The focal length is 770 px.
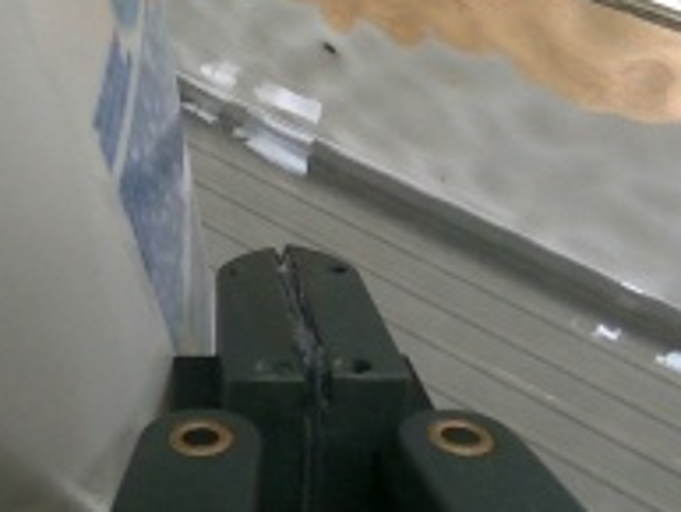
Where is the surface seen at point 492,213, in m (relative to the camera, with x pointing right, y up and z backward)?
(0.038, 0.011, -0.209)

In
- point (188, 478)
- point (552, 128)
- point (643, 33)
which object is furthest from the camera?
point (552, 128)

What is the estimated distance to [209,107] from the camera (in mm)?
222

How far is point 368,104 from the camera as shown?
0.658 feet

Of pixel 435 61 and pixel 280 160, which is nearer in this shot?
pixel 435 61

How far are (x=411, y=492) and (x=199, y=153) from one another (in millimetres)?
159

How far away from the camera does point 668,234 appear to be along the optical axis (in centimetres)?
18.6

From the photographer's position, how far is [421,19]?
0.171 metres

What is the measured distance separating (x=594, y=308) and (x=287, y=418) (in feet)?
0.444

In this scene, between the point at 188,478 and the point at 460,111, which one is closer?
the point at 188,478

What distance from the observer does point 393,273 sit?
0.655ft

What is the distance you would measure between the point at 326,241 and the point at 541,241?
0.179ft

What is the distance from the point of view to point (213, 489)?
6.4 cm

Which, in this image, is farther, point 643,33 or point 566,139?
point 566,139

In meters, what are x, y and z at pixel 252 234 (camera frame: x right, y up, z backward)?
(-0.024, 0.006, -0.202)

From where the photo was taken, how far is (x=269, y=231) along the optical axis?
203 millimetres

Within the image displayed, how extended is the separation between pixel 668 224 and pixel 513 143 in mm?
38

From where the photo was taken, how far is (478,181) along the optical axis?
0.670 feet

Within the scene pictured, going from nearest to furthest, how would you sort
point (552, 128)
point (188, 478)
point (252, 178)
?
point (188, 478) < point (552, 128) < point (252, 178)

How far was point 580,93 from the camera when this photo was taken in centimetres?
16.8

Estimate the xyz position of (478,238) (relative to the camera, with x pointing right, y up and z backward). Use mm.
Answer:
(34, 4, -207)

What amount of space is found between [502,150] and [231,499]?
143 mm
